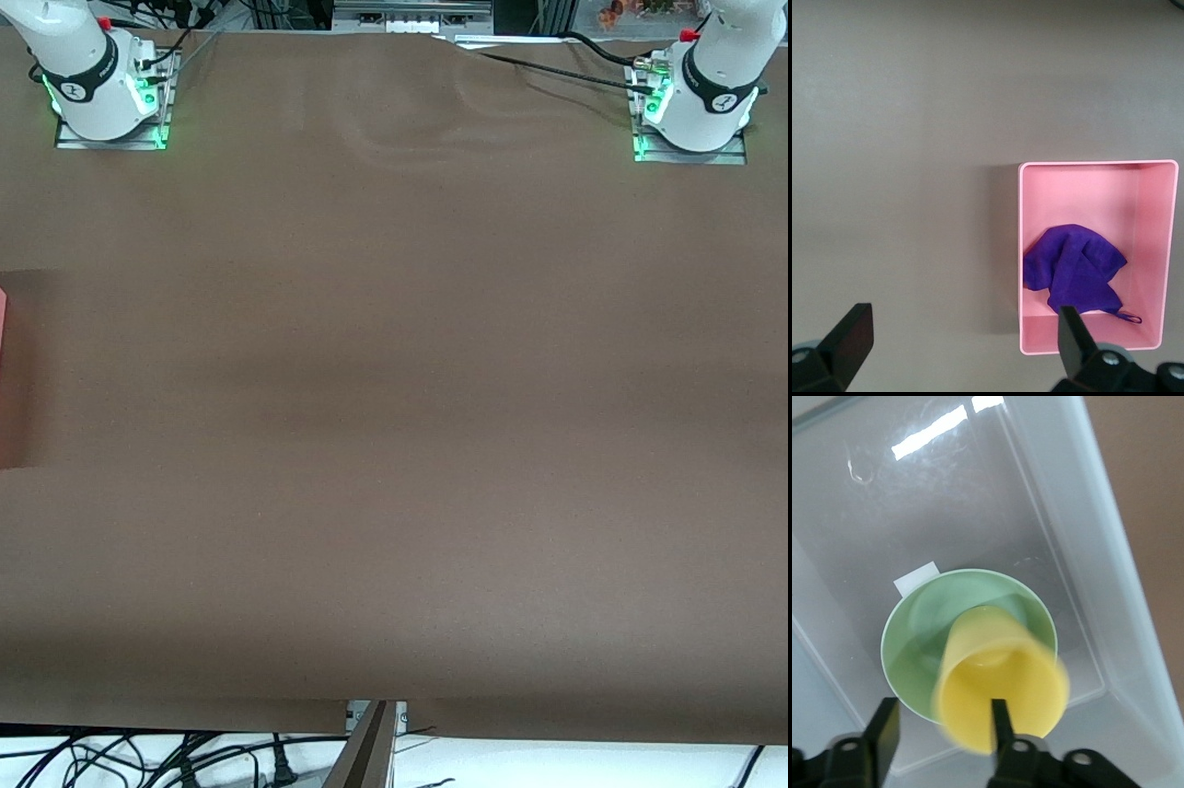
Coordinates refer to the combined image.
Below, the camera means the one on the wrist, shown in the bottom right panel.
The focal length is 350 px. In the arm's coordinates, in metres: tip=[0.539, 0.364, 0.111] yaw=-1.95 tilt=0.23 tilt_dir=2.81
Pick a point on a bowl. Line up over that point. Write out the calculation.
Bowl: at (912, 637)
Going straight down, the gripper lands at: (947, 676)
Offset right in the picture ≈ -0.032 m
Offset up in the picture ≈ -0.015 m (measured parallel to the ground, though from here the point appears above the landing spot)
Picture right, in the arm's axes = (cos(yaw), sin(yaw)) = (cos(-1.95), sin(-1.95)) = (-0.370, -0.929)
Picture up, in the arm's axes = (-sin(yaw), cos(yaw)) = (0.929, -0.370)
Move = offset right × picture right + offset up × picture up = -0.032 × (-0.370, -0.929) + (-0.015) × (0.929, -0.370) = (-0.002, 0.035) m
Target = tip + move = (0.539, 0.364) + (-0.002, 0.035) = (0.537, 0.399) m
Length of the move = √((-0.002)² + 0.035²) = 0.035 m
Lined up before moving (within 0.02 m)? 0.035 ≥ 0.02, so no
